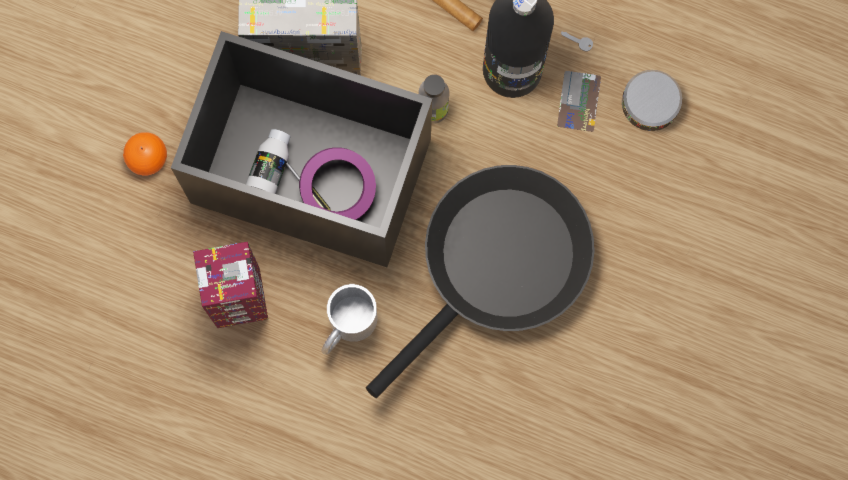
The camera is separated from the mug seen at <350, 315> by 2.63 m.
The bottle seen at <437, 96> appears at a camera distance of 2.57 m.
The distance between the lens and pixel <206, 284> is 2.44 m.
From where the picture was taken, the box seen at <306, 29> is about 2.49 m away.
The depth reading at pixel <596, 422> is 2.61 m.
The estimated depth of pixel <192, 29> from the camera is 2.72 m.
